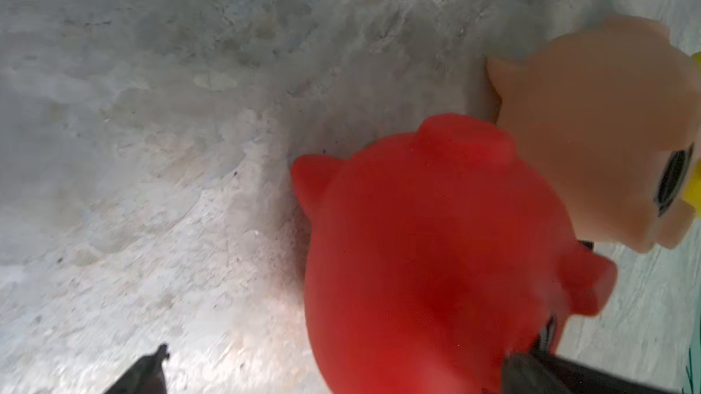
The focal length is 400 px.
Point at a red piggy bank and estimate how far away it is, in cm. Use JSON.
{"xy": [451, 267], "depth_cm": 12.1}
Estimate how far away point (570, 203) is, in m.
0.21
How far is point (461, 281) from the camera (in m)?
0.12
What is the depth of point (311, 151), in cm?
19.5
